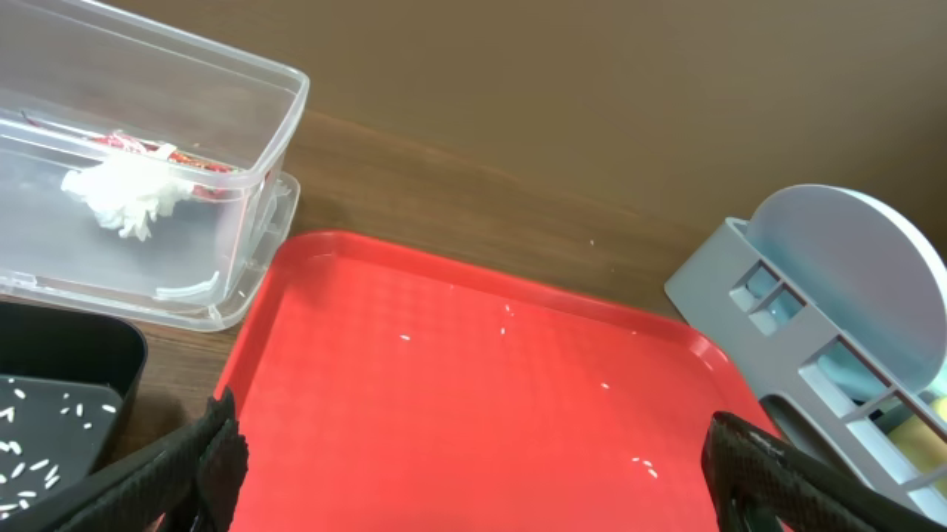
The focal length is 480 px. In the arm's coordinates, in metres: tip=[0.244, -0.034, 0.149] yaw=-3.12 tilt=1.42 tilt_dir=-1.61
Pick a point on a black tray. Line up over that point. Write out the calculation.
Black tray: at (74, 353)
Going straight down, the gripper lands: below the image
Error right in the image ≈ -0.147 m
Error up in the image ≈ 0.101 m
Image right, in the arm's axes = (cos(yaw), sin(yaw)) = (cos(-3.12), sin(-3.12)) = (-1.000, -0.022)
Image up, in the arm's axes = (-sin(yaw), cos(yaw)) = (0.022, -1.000)
Move = error right × image right + error up × image up = -0.147 × (-1.000, -0.022) + 0.101 × (0.022, -1.000) = (0.149, -0.098) m
Goal = tip + move = (0.244, -0.034) + (0.149, -0.098) = (0.393, -0.132) m
Distance to move = √(0.149² + (-0.098)²) = 0.178 m
Already lined up (within 0.02 m)? 0.178 ≥ 0.02, so no
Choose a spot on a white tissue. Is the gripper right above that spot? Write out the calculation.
White tissue: at (129, 191)
Going straight down, the gripper lands: below the image
Error right in the image ≈ -0.150 m
Error up in the image ≈ 0.154 m
Image right, in the arm's axes = (cos(yaw), sin(yaw)) = (cos(-3.12), sin(-3.12)) = (-1.000, -0.022)
Image up, in the arm's axes = (-sin(yaw), cos(yaw)) = (0.022, -1.000)
Move = error right × image right + error up × image up = -0.150 × (-1.000, -0.022) + 0.154 × (0.022, -1.000) = (0.153, -0.151) m
Goal = tip + move = (0.244, -0.034) + (0.153, -0.151) = (0.397, -0.185) m
Distance to move = √(0.153² + (-0.151)²) = 0.215 m
Lined up (within 0.02 m)? 0.215 ≥ 0.02, so no
